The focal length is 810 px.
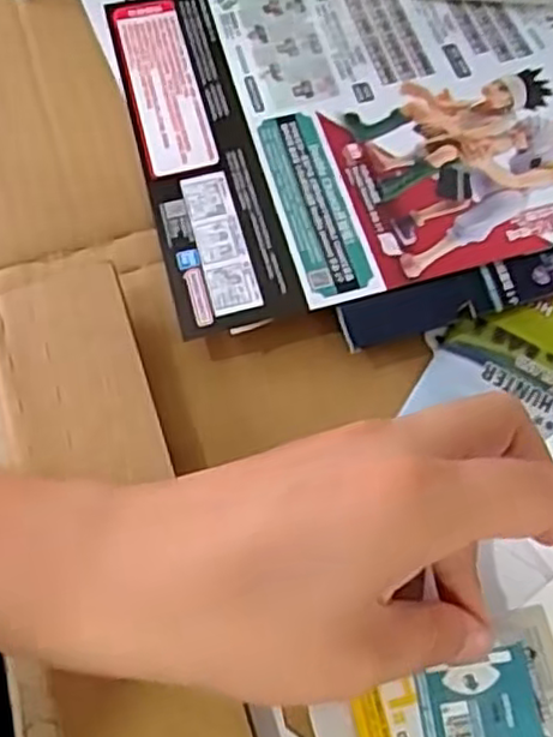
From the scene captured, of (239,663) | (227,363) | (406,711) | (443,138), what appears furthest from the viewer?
(443,138)

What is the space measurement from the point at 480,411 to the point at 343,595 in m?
0.078

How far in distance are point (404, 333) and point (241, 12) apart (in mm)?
205

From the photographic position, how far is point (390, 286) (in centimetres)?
34.7

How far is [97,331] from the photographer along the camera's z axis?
1.106 feet

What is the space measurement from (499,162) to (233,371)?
16.0 cm

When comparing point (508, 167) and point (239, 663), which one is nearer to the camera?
point (239, 663)

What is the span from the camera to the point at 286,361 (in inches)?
13.59

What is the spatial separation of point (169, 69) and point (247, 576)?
0.281 metres

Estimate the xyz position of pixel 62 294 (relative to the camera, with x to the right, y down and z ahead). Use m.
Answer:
(-0.090, -0.031, 0.344)

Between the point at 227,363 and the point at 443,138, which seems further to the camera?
the point at 443,138

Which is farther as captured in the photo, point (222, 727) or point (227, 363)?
point (227, 363)

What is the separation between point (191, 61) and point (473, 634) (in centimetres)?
30.3

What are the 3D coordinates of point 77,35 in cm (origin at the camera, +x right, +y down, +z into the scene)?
(-10.8, -18.1, 43.7)

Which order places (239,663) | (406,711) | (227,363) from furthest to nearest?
(227,363)
(406,711)
(239,663)

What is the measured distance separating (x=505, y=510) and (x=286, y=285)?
152 millimetres

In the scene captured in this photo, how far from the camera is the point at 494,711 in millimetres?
277

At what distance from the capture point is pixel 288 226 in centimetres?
36.3

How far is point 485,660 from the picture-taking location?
283mm

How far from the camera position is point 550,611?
11.95 inches

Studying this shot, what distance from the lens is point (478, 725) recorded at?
27.5cm

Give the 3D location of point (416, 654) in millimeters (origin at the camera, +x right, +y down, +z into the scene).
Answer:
(44, 89, 256)

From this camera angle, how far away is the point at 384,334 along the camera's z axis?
34.3cm
